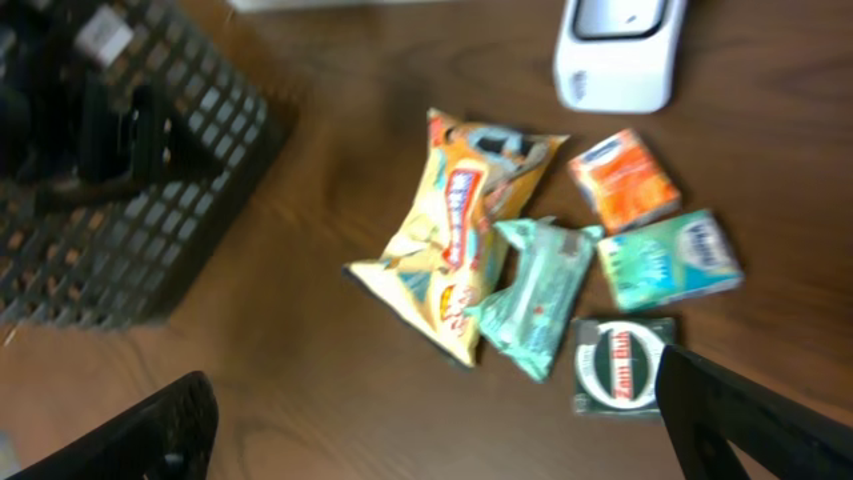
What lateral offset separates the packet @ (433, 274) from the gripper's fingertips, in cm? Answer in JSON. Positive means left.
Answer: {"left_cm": -0.8}
